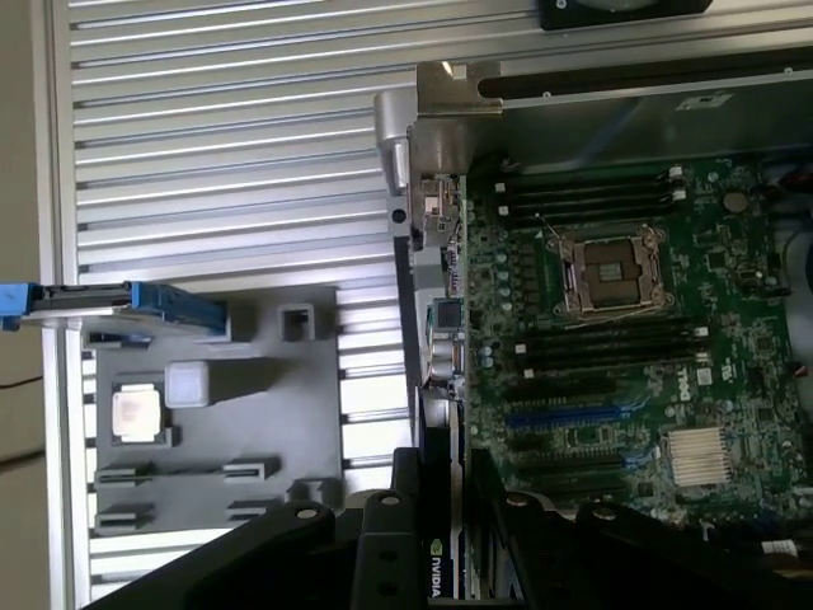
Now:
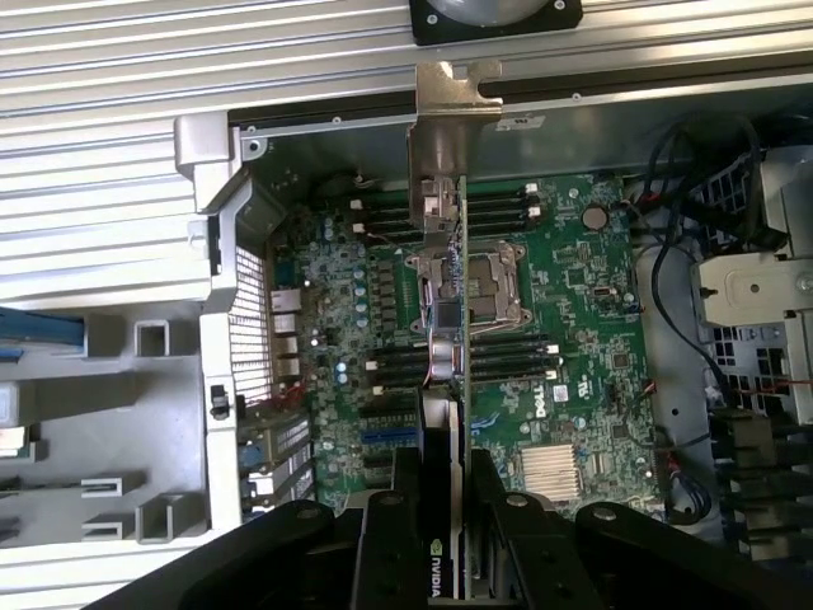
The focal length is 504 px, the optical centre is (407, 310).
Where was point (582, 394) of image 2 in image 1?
[726, 377]
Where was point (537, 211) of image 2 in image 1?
[683, 194]
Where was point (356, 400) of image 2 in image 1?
[499, 385]
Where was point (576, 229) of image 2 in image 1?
[715, 213]
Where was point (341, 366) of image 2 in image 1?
[486, 350]
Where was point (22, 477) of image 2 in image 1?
[155, 462]
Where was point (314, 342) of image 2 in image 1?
hidden
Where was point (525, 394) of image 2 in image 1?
[669, 377]
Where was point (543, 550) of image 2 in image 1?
on the gripper
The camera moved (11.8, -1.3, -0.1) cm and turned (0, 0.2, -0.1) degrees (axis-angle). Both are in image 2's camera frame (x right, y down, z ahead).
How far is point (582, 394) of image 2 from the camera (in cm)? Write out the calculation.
Match in image 1: (726, 377)
Lens distortion: small
Corrected for the turn = (726, 377) rotated by (0, -0.2, 0.1) degrees = (723, 377)
Disparity in x = 723 - 582 = 141 px
Pixels from centre = 723 - 407 = 316 px
Depth = (focal length * move right - pixels from centre * move ahead) / disparity = (504 * 11.8 - 316 * (-0.1)) / 141 = (5947.2 - (-31.6)) / 141 = 5978.8 / 141 = 42.4 cm
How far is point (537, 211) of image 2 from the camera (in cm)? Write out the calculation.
Match in image 1: (683, 194)
Lens distortion: small
Corrected for the turn = (683, 194) rotated by (0, -0.2, 0.1) degrees = (681, 195)
Disparity in x = 681 - 537 = 144 px
Pixels from centre = 681 - 407 = 274 px
Depth = (focal length * move right - pixels from centre * move ahead) / disparity = (504 * 11.8 - 274 * (-0.1)) / 144 = (5947.2 - (-27.4)) / 144 = 5974.6 / 144 = 41.5 cm
